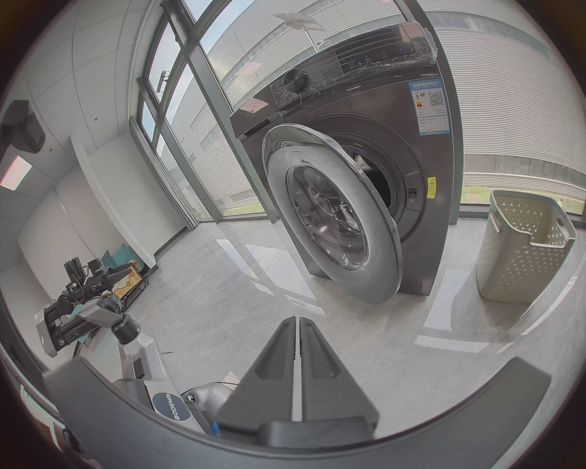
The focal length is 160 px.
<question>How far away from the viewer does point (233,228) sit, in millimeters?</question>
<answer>~2060 mm</answer>
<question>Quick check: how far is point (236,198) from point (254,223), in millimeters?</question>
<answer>~499 mm</answer>
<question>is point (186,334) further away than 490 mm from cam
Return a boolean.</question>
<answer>true</answer>
